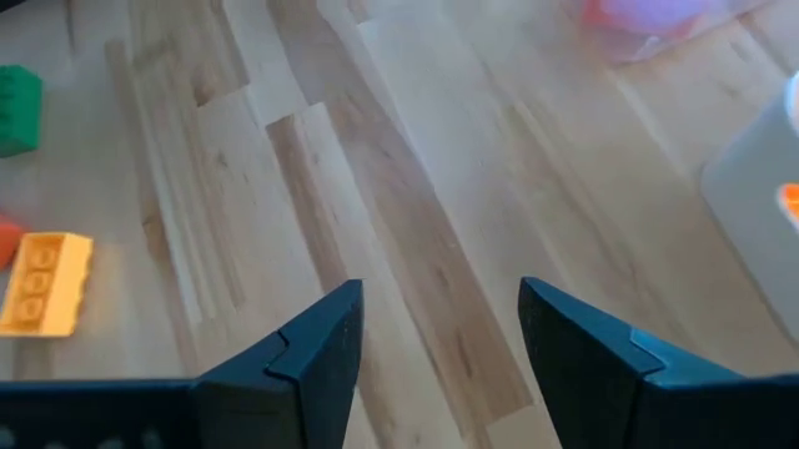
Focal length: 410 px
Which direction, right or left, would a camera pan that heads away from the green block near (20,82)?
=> right
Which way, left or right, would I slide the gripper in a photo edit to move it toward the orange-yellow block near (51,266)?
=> left
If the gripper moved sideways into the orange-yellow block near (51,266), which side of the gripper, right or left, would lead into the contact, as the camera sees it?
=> left
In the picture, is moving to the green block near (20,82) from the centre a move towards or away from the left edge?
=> towards
